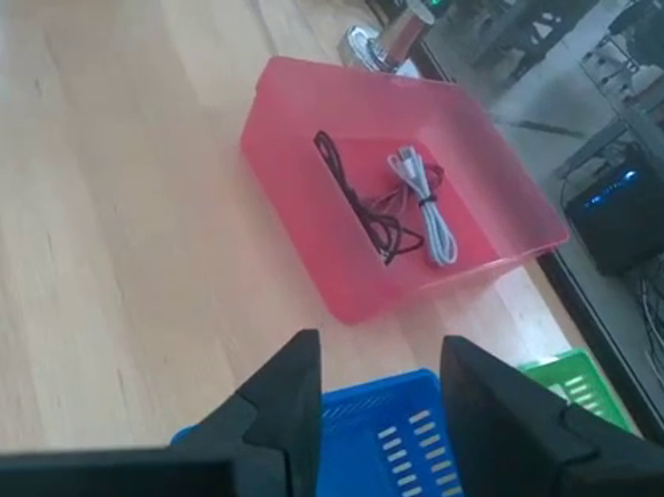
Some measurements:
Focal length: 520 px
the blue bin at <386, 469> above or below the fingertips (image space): below
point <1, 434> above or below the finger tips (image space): below
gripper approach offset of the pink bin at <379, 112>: 0.39 m
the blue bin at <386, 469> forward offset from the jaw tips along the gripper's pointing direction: 0.15 m
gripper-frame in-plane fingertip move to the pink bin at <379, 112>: right: 0.02 m; up: 0.04 m
